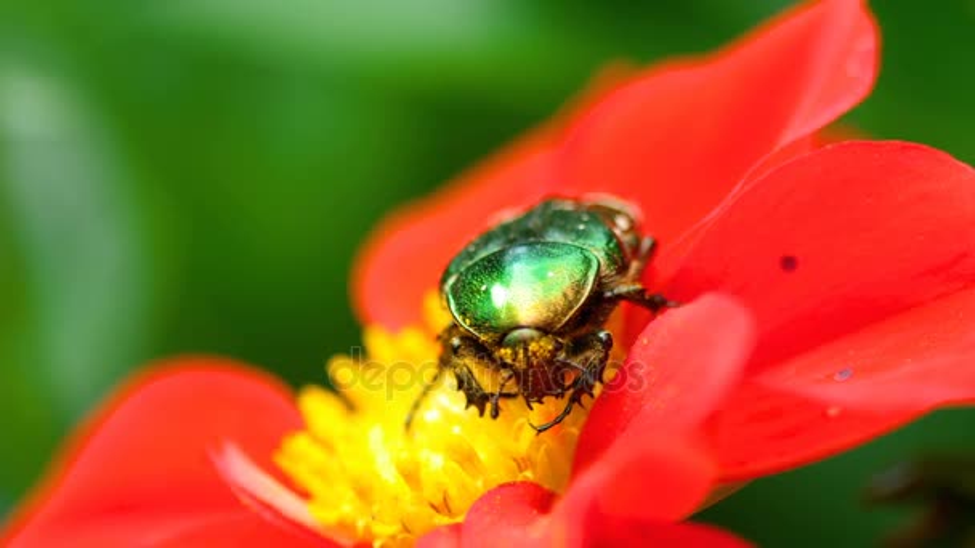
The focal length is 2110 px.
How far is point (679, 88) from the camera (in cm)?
15.0
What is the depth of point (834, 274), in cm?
11.8
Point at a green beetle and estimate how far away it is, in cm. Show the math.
Position in the image: (542, 303)
Edge pixels: (408, 425), (629, 207)
Apparent span = √((629 − 408)² + (425 − 207)²) = 310 px
Physical span ≈ 1.8 cm
Depth = focal length × physical span / apparent span = 2110 × 1.8 / 310 = 12.3 cm
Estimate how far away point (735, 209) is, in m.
0.118
